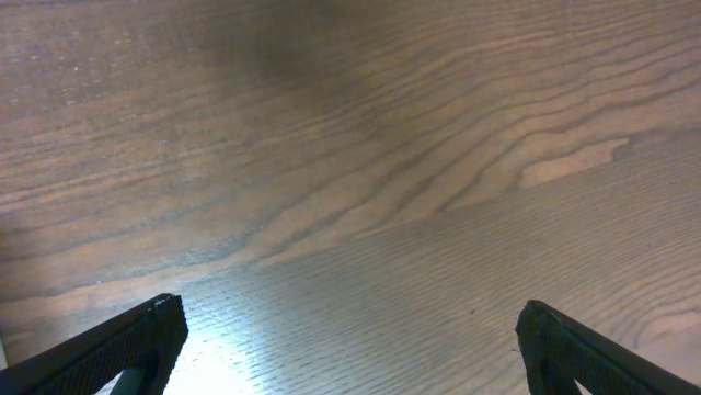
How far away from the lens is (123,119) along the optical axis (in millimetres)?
227

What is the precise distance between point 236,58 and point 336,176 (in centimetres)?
10.6

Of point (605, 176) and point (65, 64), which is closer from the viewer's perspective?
point (65, 64)

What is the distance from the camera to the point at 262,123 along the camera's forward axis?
247mm

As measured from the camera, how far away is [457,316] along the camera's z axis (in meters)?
0.286

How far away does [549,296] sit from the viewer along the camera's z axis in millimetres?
307

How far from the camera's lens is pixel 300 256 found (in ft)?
0.840

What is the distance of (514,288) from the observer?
298 mm

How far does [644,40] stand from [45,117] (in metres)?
0.477

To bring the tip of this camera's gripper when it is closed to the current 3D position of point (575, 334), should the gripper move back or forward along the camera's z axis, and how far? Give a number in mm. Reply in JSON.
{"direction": "back", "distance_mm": 22}

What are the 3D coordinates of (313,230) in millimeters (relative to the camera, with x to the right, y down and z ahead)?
(-24, 25, 257)

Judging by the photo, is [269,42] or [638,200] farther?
[638,200]

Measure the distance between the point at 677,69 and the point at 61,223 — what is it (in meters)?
0.518

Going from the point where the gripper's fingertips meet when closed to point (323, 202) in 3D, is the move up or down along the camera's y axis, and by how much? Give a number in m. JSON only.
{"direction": "up", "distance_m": 0.030}

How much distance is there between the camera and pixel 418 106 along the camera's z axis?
0.894 feet

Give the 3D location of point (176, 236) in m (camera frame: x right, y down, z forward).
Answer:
(-0.114, 0.027, 0.237)

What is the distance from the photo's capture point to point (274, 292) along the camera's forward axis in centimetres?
25.2

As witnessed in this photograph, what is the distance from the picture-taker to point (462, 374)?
0.290 meters

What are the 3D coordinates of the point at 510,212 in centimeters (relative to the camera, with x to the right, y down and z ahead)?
(13.6, 1.4, 29.5)

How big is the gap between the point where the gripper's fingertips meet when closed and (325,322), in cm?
17.8

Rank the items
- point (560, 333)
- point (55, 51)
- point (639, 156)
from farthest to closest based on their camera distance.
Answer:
point (639, 156), point (55, 51), point (560, 333)

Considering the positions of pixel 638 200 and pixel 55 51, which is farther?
pixel 638 200

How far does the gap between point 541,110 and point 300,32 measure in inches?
8.15

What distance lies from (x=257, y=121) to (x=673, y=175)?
382 millimetres

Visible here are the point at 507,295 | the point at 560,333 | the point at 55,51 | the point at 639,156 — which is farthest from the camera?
the point at 639,156

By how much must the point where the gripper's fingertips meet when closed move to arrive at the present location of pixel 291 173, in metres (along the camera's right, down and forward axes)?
(-0.039, -0.050, 0.158)

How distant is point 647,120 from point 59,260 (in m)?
0.482
